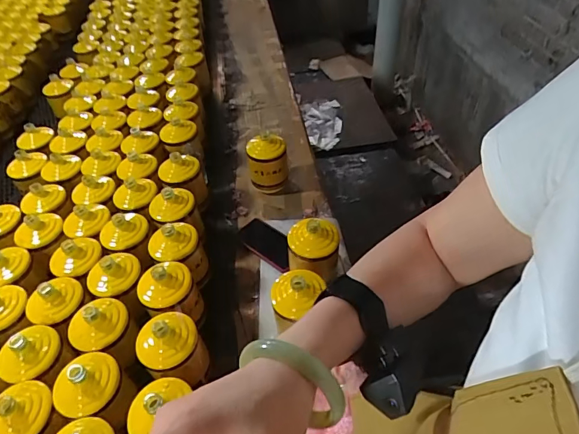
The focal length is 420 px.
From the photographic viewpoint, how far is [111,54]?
56.16 inches

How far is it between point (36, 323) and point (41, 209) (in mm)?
321

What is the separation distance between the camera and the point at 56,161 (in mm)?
994

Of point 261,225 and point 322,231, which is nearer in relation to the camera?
point 322,231

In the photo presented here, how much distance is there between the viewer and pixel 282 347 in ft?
0.857

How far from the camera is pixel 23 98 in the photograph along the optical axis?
4.671 feet

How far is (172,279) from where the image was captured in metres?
0.739

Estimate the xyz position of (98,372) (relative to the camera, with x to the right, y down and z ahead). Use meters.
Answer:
(-0.289, 0.236, 0.618)

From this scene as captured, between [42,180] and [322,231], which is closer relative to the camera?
[322,231]

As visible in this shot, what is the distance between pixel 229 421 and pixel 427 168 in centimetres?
273.6

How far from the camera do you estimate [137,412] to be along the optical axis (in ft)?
1.870

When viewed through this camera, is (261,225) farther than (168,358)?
Yes

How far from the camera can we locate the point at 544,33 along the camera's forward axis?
1.869m

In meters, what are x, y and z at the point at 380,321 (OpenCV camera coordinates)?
(0.069, 0.079, 0.317)

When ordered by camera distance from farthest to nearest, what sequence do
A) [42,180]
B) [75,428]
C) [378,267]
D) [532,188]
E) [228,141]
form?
1. [228,141]
2. [42,180]
3. [75,428]
4. [378,267]
5. [532,188]

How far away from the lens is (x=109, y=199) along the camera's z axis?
0.912 m

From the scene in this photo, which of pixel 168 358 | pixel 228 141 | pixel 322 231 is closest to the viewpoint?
pixel 168 358

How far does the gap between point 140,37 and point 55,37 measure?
0.451 m

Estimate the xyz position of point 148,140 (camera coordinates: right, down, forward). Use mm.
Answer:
(-361, -196, 1046)

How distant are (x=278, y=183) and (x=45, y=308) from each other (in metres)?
0.603

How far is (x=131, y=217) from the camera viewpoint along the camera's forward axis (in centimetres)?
86.5

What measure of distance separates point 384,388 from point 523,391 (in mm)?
111

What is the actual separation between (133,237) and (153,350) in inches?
10.33
